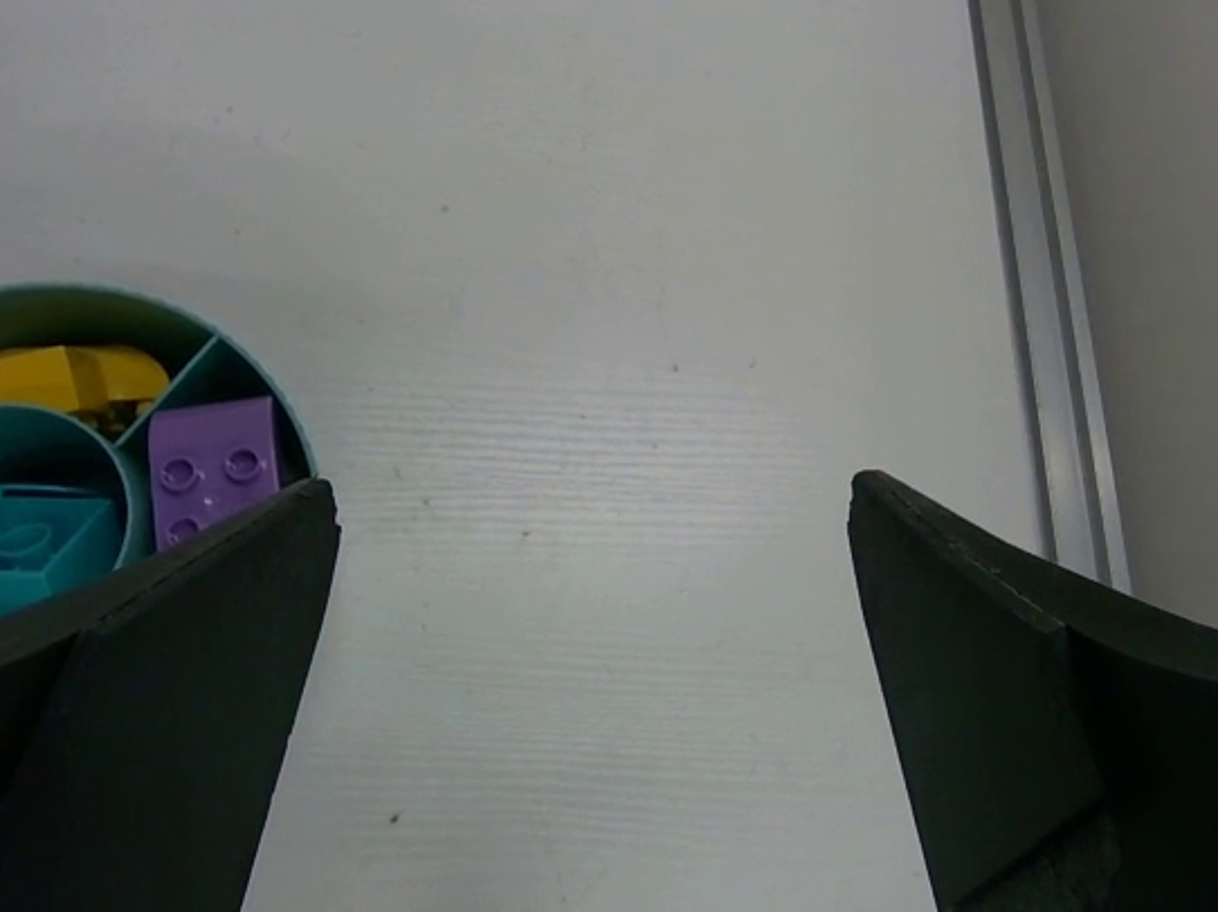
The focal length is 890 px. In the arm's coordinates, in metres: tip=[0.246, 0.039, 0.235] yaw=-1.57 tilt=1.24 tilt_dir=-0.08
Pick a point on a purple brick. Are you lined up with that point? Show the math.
Purple brick: pixel (210, 452)
Spot straight below the gripper: (490, 620)
Gap right in the picture ≈ -0.084 m
Gap up in the picture ≈ 0.032 m
Picture right, in the arm's axes = (cos(yaw), sin(yaw)) = (cos(-1.57), sin(-1.57)) = (0.001, -1.000)
Picture up, in the arm's axes = (-sin(yaw), cos(yaw)) = (1.000, 0.001)
Move = gap right × picture right + gap up × picture up = -0.084 × (0.001, -1.000) + 0.032 × (1.000, 0.001) = (0.032, 0.084) m
New position = tip + move = (0.246, 0.039) + (0.032, 0.084) = (0.278, 0.123) m
Length of the move = √(0.032² + 0.084²) = 0.090 m
Lined up (within 0.02 m)? 0.090 ≥ 0.02, so no
